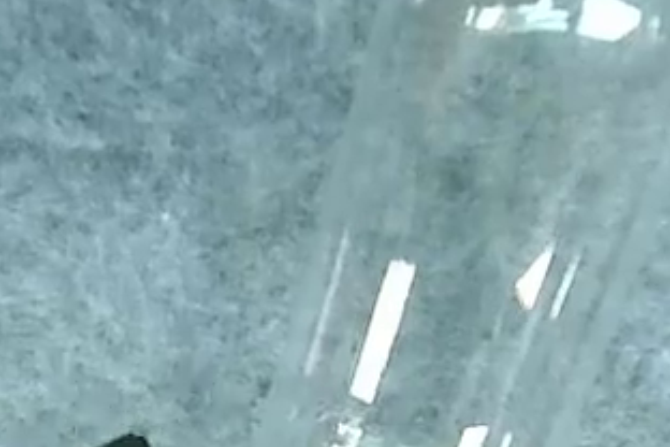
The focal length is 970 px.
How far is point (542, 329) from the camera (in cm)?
15.5
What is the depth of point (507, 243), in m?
0.150
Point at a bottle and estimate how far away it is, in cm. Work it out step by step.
Location: (497, 185)
Opposite edges: (340, 145), (646, 247)
Size in pixels = √((646 - 340)² + (247 - 145)²) = 323 px
True size ≈ 5.1 cm
Distance = focal length · true size / size in pixels = 970 · 5.1 / 323 = 15.3 cm
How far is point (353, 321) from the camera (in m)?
0.154
